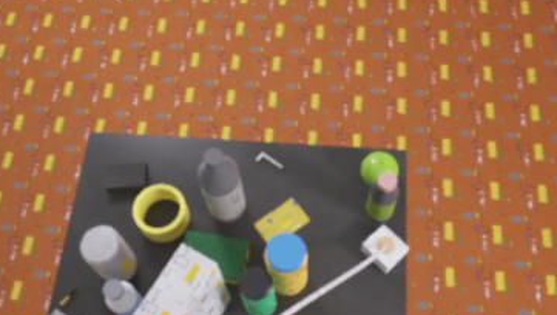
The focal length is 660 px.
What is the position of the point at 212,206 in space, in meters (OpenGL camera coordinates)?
(-0.115, -0.084, -1.126)

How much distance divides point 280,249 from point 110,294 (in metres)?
0.266

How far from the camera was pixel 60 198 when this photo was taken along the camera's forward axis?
2222 mm

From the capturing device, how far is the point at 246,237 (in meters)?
1.172

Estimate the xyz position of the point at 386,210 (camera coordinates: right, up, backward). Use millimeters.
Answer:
(183, -91, -1121)

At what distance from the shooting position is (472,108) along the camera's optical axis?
7.609ft

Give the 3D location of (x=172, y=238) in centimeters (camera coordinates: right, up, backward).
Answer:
(-19.1, -14.5, -116.8)

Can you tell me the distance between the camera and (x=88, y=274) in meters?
1.152

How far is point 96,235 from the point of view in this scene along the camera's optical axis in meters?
1.053

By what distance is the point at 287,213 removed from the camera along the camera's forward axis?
1.188 meters

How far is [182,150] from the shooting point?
4.111ft

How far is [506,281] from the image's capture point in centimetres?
204.7

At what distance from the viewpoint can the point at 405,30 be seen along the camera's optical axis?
247.7 cm
